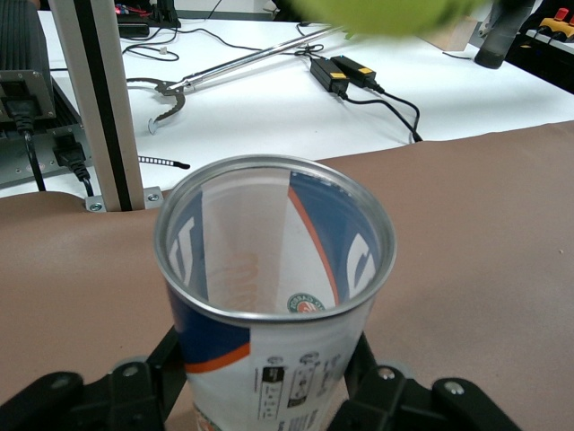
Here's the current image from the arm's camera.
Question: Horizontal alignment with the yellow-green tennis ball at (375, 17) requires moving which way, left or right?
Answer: Right

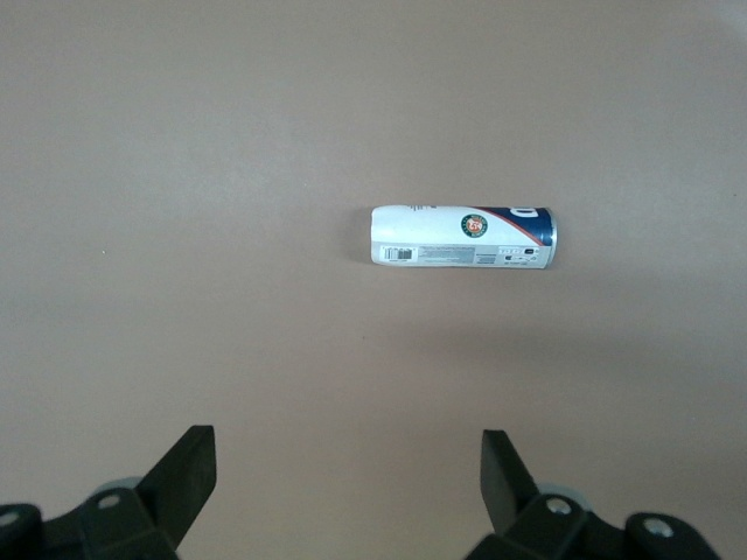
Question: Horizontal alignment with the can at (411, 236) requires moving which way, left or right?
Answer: Right

